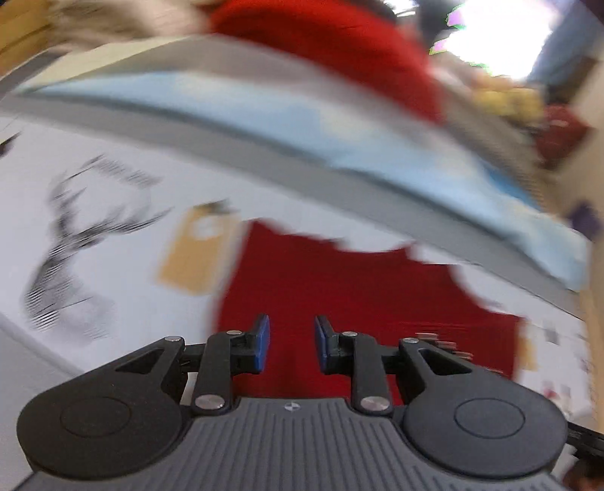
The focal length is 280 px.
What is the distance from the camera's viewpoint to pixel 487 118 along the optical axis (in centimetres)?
89.1

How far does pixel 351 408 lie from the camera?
6.0 centimetres

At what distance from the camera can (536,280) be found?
1.749 feet

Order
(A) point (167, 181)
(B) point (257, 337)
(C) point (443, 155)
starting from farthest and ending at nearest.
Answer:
1. (C) point (443, 155)
2. (A) point (167, 181)
3. (B) point (257, 337)

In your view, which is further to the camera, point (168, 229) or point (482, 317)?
point (482, 317)

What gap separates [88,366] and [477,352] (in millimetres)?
466

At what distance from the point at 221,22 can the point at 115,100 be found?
26.0 centimetres

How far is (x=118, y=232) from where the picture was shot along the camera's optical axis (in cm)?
28.0

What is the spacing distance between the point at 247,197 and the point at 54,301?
0.28 metres

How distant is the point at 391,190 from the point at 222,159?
30.0cm

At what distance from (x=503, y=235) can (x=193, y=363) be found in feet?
2.33

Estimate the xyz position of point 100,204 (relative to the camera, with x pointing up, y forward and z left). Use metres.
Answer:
(0.060, 0.289, 0.243)

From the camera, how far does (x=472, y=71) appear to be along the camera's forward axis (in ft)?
3.31

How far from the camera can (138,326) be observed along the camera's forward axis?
23.7 cm

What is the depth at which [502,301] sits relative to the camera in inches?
17.18

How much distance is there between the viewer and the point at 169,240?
0.30 m

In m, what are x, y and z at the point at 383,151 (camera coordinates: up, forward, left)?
(0.207, 0.529, -0.181)

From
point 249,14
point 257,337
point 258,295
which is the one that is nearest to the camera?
point 257,337

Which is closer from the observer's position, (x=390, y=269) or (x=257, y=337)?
(x=257, y=337)

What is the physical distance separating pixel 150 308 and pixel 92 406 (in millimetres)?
224

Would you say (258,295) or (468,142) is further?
(468,142)

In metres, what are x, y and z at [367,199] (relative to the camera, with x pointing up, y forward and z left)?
(0.089, 0.452, -0.121)

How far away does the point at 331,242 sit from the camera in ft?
1.16
